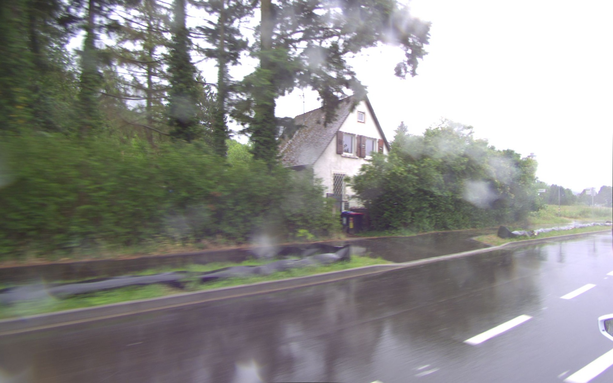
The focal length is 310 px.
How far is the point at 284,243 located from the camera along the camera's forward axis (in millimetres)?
10796

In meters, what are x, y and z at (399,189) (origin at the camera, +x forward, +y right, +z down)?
(13.20, 3.79, -0.16)

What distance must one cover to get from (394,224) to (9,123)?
1366 centimetres

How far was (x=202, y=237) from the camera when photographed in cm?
905

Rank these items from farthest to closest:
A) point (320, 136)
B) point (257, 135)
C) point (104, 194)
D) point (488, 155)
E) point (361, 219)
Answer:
point (320, 136) → point (488, 155) → point (361, 219) → point (257, 135) → point (104, 194)

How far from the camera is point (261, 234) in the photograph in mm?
10285

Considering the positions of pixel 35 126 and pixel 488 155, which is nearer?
pixel 35 126

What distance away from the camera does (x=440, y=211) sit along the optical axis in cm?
1527

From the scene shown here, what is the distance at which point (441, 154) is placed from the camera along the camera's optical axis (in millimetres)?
13635

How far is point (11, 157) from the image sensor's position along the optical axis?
259 inches

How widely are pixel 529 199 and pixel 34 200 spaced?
24.1 meters

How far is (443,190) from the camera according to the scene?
46.6 feet

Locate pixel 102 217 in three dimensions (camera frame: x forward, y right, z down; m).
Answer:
(7.70, -5.05, 0.56)

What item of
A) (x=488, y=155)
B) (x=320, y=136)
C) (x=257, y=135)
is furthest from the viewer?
(x=320, y=136)

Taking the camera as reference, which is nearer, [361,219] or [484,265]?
[361,219]

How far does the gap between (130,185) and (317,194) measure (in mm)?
5827

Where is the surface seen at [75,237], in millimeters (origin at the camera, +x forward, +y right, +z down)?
(7424, -5521, 995)

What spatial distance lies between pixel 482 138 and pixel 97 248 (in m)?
16.8

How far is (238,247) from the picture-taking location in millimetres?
9533

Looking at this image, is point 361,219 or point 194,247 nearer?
point 194,247

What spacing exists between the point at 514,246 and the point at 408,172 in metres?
5.45

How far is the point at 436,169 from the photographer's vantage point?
13958mm

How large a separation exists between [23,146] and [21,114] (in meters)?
2.51
